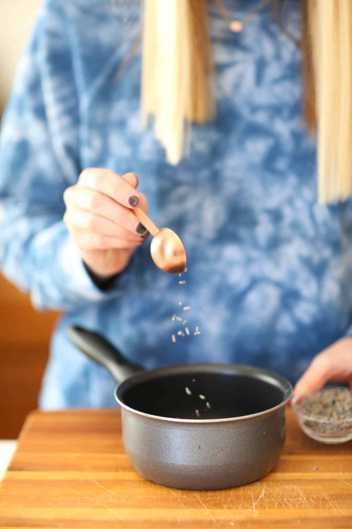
- the pot rim depth value (inches): 31.6
- 3D dist the black saucepan at pixel (188, 430) to the pot rim at pixel (199, 368) (inches): 5.5
- measured depth of pixel (324, 170) (inches): 34.2
- the black saucepan camera depth (inches): 26.3
- straight-line distance pixel (72, 163) to pixel (89, 231) (inches): 9.3
- farther one between pixel (95, 57) and pixel (89, 231): pixel (95, 57)
- pixel (72, 163) distance from viewpoint (inches): 38.6
